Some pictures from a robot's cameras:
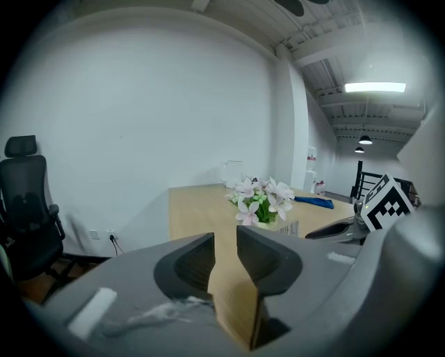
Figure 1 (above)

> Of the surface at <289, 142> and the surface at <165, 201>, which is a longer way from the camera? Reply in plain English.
It would be the surface at <289, 142>.
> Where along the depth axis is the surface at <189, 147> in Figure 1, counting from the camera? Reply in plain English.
About 0.786 m from the camera.
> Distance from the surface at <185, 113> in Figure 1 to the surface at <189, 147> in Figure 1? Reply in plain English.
They're about 0.276 m apart.
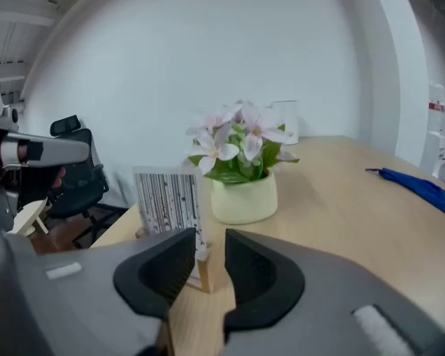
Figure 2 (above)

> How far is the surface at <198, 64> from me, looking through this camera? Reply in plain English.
The surface at <198, 64> sits about 0.644 m away.
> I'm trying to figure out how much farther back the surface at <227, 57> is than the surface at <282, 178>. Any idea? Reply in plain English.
Something like 0.249 m.
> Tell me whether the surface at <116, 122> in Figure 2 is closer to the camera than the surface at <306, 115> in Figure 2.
No
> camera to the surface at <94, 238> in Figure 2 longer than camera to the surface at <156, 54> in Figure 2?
Yes
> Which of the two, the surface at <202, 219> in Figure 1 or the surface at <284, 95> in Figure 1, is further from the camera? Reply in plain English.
The surface at <284, 95> in Figure 1 is the more distant one.
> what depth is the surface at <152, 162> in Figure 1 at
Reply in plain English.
Its depth is about 0.668 m.
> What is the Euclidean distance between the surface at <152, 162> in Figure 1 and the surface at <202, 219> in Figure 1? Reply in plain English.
Roughly 0.575 m in a straight line.
